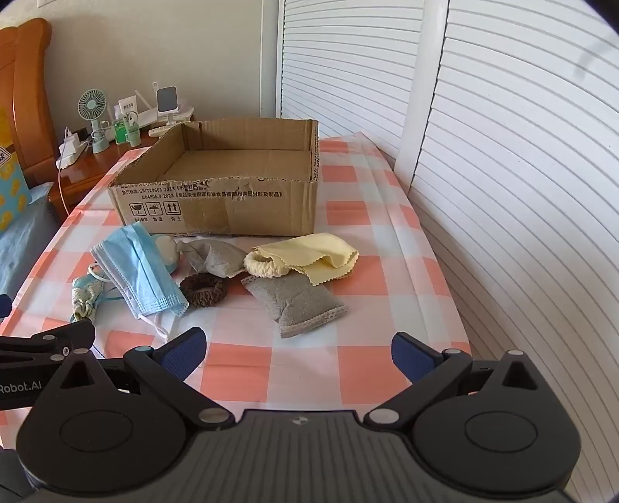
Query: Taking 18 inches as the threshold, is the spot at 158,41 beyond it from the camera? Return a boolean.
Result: True
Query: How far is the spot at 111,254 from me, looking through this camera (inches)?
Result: 8.8 inches
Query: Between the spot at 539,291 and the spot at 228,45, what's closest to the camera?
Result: The spot at 539,291
